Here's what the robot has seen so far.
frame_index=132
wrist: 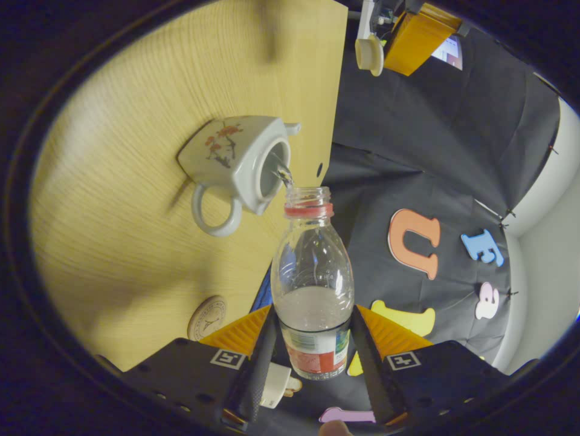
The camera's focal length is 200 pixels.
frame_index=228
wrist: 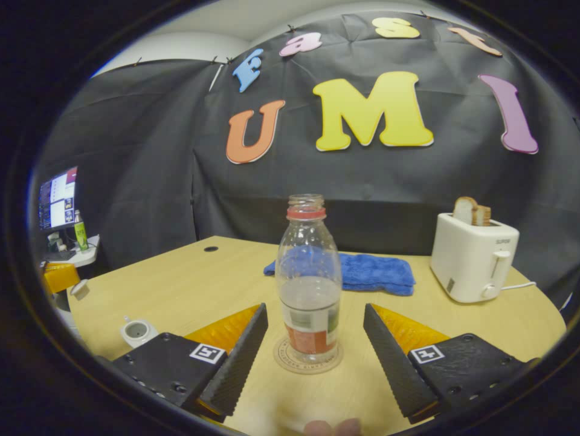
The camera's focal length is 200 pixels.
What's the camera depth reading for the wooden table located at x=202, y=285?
The distance from the camera to the wooden table located at x=202, y=285 comes out to 446 mm.
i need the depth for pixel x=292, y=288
The estimated depth of pixel x=292, y=288 from the camera is 152 mm.
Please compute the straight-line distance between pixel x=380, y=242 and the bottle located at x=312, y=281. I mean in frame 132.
Taking depth into account, pixel x=380, y=242 and the bottle located at x=312, y=281 are 698 mm apart.
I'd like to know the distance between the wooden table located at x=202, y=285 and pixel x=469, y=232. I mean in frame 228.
The distance of the wooden table located at x=202, y=285 from pixel x=469, y=232 is about 609 mm.
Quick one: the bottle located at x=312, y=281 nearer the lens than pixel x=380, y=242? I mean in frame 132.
yes
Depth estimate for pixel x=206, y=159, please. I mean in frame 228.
Pixel x=206, y=159 is at a depth of 977 mm.
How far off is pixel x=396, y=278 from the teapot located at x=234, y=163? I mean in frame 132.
The distance separating the teapot located at x=234, y=163 and pixel x=396, y=278 is roughly 755 mm.
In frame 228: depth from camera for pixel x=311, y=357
The estimated depth of pixel x=311, y=357 from the camera is 178 mm.
